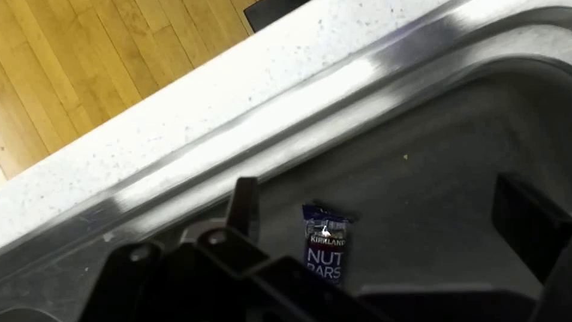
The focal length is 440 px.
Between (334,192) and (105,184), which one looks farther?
(334,192)

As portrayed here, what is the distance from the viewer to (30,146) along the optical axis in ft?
4.472

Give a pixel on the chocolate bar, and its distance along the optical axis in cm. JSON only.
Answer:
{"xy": [327, 244], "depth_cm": 39.3}

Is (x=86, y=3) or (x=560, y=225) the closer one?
(x=560, y=225)

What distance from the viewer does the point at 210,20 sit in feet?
3.811

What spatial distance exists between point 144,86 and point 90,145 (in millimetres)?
1001

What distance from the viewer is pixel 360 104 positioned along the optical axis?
257 millimetres

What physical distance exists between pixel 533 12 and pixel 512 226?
14.1cm

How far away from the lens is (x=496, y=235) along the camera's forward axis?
37.7 centimetres

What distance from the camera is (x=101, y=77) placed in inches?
49.85

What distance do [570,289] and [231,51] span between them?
0.223 metres

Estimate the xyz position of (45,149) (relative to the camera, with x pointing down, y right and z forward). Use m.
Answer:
(-0.038, -0.735, 1.353)

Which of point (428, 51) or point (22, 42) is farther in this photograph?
point (22, 42)

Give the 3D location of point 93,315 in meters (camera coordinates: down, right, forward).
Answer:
(0.030, -0.038, 0.089)

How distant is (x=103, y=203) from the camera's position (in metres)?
0.303

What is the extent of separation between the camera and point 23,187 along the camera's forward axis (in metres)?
0.318

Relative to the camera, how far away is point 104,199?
303 millimetres

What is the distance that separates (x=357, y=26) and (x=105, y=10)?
1.170 metres
